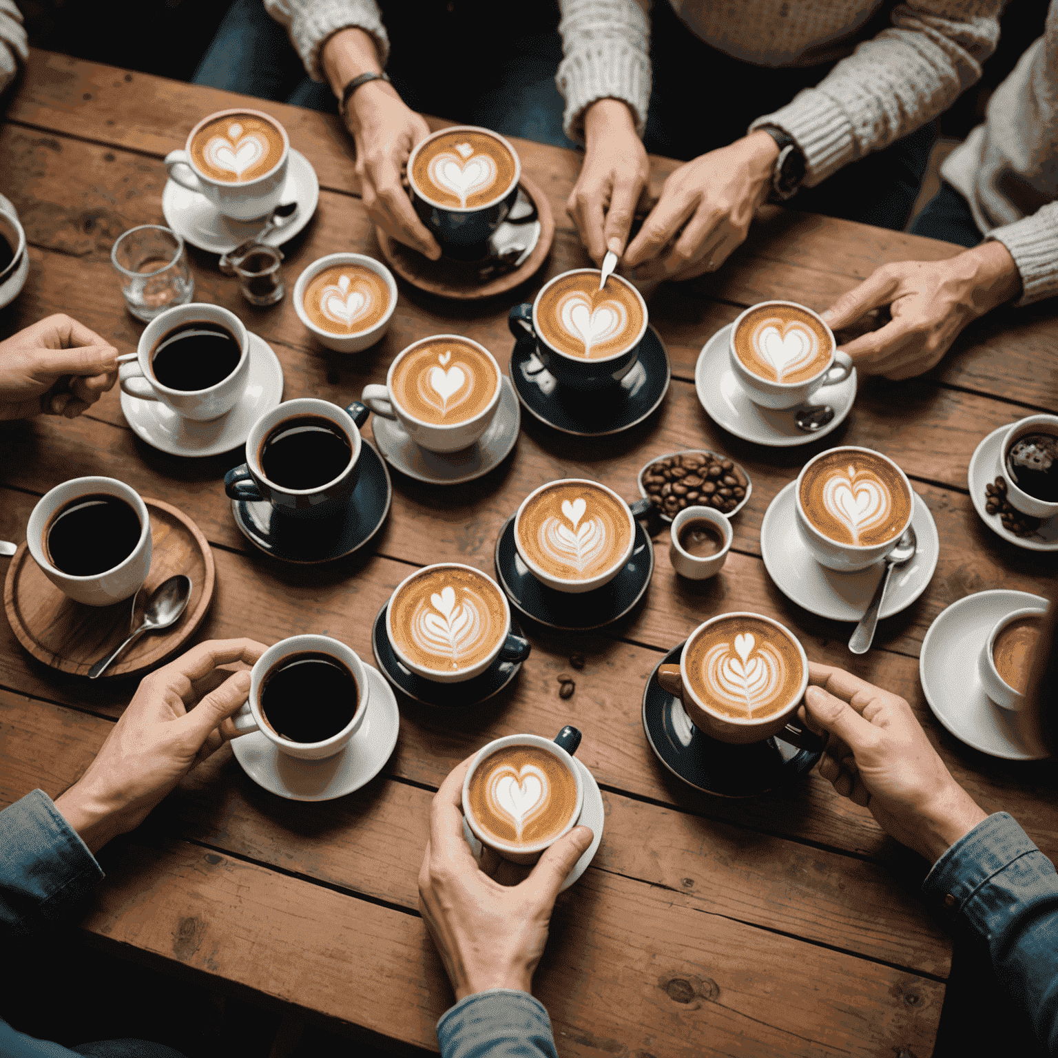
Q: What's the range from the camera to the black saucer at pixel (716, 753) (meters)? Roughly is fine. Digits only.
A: 1.01
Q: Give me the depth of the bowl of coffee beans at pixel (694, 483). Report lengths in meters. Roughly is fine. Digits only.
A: 1.09
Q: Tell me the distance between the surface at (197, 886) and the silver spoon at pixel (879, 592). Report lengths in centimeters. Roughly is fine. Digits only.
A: 60
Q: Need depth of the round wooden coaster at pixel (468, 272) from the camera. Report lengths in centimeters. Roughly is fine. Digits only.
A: 120
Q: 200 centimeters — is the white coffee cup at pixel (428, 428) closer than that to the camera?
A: yes
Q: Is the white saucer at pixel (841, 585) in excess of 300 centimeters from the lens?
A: no
